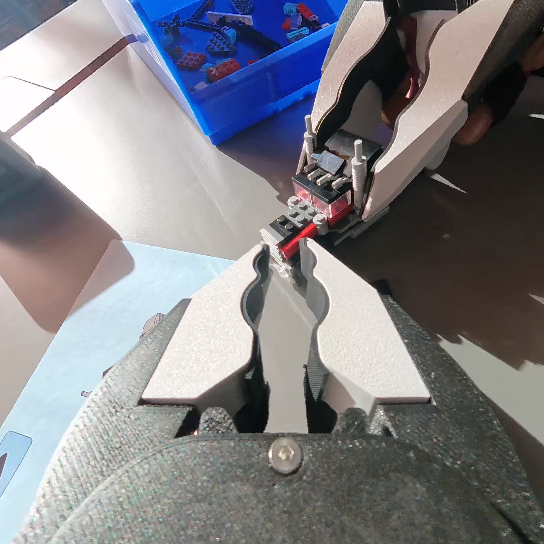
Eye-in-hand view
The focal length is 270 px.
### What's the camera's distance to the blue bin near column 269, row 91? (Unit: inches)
Estimated at 8.3 inches.

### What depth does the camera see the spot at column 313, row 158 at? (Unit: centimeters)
It's 15.9 centimeters away.

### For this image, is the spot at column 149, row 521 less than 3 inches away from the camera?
Yes

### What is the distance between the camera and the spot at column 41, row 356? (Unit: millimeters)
181 millimeters or so.

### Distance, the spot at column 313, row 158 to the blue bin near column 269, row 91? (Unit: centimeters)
Roughly 9.4 centimeters in a straight line.

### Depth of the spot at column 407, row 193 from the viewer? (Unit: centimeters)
19.5 centimeters or so.

